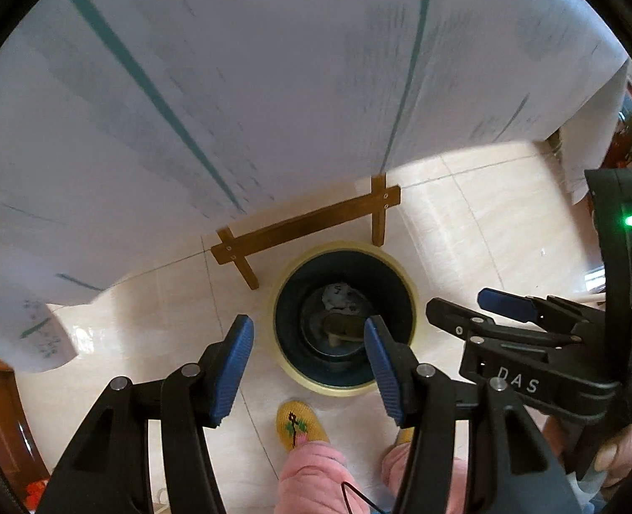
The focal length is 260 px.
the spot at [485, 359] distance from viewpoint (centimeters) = 9
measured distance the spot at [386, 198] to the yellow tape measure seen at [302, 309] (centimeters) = Not in the image.
